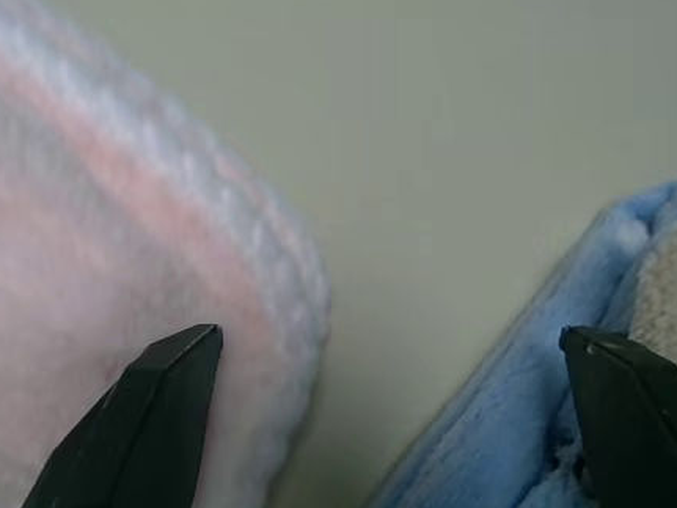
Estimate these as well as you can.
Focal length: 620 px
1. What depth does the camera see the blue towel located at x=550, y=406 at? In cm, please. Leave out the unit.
13.5
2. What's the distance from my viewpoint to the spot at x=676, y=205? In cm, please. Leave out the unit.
17.4
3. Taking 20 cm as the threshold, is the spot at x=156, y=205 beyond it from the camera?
No.
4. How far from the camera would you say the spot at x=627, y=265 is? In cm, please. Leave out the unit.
15.9
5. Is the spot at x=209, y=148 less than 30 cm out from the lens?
Yes.
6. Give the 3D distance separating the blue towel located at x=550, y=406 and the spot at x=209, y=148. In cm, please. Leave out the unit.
9.7
